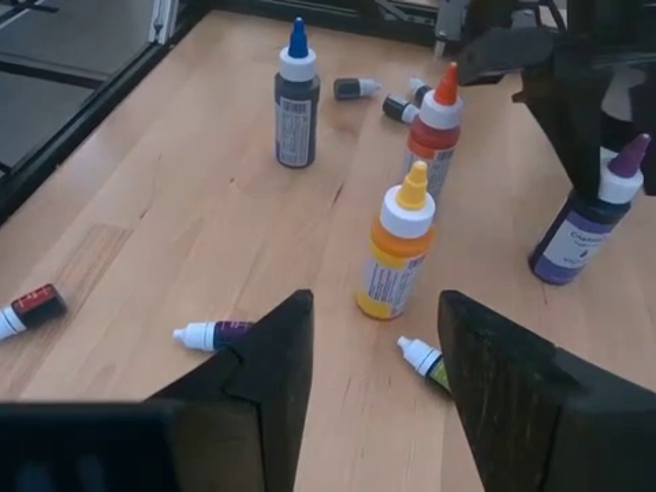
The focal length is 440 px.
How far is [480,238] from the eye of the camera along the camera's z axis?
34.3 cm

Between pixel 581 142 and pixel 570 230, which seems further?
pixel 570 230

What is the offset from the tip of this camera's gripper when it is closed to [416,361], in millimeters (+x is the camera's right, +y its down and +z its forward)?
(40, 50, 154)

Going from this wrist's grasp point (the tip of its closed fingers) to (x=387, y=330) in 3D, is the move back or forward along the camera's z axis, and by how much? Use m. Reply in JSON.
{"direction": "forward", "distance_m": 0.177}

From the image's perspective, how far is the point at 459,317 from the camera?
3.61 inches

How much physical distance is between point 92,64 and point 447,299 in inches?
86.91

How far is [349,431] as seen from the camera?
0.245 metres

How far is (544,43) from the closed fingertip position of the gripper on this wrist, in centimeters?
19.3

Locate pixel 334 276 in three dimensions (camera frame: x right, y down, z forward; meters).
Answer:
(0.004, 0.021, 0.311)

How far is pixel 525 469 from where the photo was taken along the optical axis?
0.068m

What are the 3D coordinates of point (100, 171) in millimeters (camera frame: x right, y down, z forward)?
(-184, -60, 362)

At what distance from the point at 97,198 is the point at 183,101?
0.141 meters

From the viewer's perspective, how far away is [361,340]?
28.0 cm

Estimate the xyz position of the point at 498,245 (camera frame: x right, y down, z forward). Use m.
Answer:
(0.131, -0.001, 0.339)

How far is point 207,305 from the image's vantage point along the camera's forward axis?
11.38 inches

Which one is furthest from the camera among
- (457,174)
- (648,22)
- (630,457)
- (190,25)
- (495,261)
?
(190,25)

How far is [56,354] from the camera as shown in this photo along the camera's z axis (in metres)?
0.262

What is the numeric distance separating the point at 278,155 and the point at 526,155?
0.233 meters

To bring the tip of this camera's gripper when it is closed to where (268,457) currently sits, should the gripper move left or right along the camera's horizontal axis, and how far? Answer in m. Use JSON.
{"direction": "left", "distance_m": 0.021}

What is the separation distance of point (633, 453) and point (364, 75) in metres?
0.486

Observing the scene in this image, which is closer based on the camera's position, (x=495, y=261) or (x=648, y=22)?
(x=648, y=22)

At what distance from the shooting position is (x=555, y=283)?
1.029 feet

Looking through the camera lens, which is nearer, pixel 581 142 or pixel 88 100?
pixel 581 142

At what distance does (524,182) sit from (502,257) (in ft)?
0.314

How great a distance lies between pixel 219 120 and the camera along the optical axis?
41.5 centimetres

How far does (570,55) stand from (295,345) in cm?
22.6

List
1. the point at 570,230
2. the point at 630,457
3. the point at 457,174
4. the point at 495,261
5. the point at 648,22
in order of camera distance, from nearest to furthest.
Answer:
the point at 630,457
the point at 648,22
the point at 570,230
the point at 495,261
the point at 457,174
